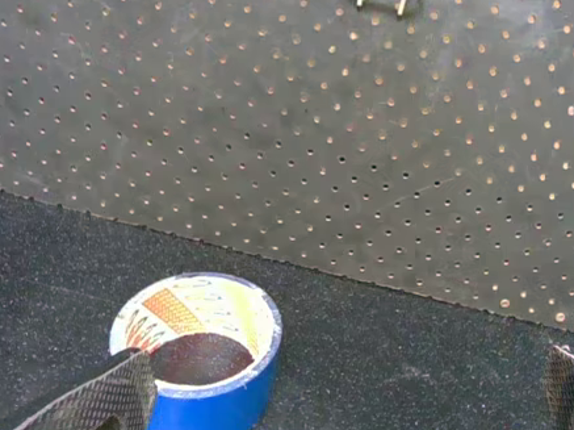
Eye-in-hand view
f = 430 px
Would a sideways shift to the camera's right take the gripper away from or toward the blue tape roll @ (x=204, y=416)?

away from

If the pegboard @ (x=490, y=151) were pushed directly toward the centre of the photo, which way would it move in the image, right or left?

left

